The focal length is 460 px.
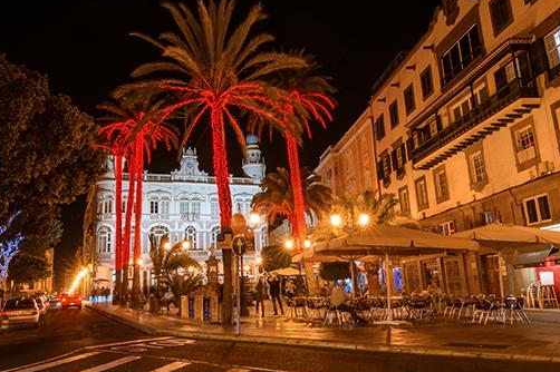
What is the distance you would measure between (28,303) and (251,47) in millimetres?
16194

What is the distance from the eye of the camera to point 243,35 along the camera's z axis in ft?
65.4

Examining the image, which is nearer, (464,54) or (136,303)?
(464,54)

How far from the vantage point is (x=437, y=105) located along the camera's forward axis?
90.0 ft

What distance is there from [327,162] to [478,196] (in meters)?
27.2

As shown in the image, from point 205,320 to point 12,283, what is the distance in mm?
49018

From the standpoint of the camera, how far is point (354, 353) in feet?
34.9

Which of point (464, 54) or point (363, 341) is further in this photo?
point (464, 54)

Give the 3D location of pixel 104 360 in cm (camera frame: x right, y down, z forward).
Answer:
(-395, 392, 1031)

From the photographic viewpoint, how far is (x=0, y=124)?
23.5 m

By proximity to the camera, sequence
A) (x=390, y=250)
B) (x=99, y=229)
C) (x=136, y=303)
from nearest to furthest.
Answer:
(x=390, y=250) < (x=136, y=303) < (x=99, y=229)

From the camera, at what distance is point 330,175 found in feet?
168

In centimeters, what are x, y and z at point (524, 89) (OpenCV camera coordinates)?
(1098, -433, 2096)

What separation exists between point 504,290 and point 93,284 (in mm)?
61574

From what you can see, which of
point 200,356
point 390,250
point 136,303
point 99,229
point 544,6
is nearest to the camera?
point 200,356

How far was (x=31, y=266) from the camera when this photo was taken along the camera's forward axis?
181 ft

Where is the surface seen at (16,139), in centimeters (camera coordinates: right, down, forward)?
(-1398, -245, 2422)

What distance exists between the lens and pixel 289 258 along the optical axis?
42.4 m

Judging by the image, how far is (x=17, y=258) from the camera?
2056 inches

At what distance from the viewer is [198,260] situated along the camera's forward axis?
6889cm

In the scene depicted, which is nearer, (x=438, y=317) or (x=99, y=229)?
(x=438, y=317)

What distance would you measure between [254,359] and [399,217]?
17.0 m

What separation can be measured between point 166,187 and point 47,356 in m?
60.4
